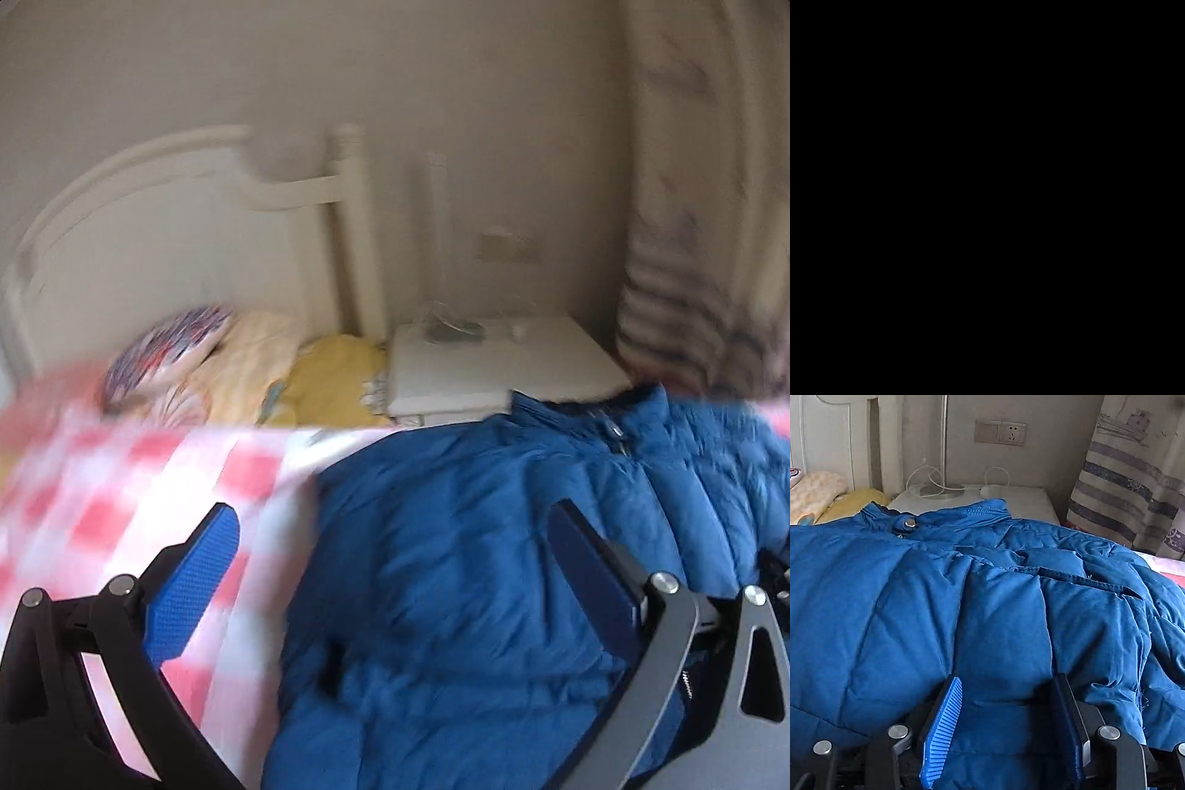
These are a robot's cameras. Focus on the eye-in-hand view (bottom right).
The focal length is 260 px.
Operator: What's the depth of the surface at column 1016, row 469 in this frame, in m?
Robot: around 0.906 meters
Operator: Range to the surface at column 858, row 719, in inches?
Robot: around 3.7 inches
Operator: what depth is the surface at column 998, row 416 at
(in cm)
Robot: around 78.8 centimeters
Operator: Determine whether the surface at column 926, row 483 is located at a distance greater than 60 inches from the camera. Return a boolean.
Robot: false
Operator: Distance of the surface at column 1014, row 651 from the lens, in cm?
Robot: around 12.3 centimeters
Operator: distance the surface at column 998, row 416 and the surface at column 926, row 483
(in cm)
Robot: around 36.1 centimeters
